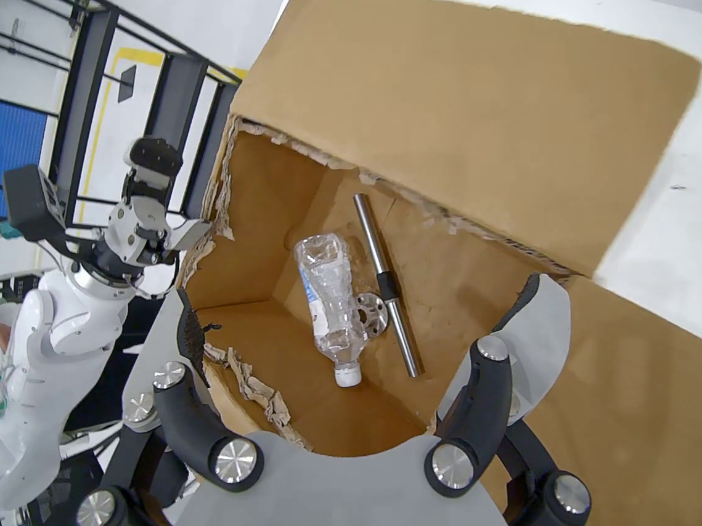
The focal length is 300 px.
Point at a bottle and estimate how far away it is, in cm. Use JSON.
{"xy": [320, 256], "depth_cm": 34.7}
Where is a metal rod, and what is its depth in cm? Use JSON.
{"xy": [370, 226], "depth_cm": 35.3}
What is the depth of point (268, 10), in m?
1.425
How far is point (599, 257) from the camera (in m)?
0.128
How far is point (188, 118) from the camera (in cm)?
121.6
